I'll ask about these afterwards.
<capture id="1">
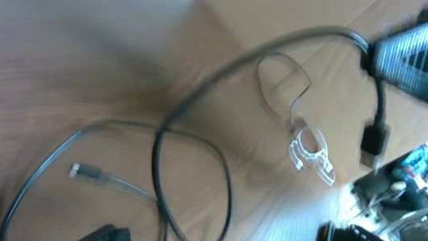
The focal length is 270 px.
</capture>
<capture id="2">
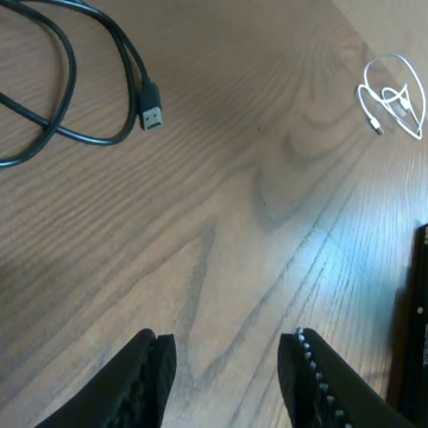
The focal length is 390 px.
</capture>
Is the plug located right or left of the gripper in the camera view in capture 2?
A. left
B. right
A. left
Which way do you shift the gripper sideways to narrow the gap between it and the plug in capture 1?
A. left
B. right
B. right
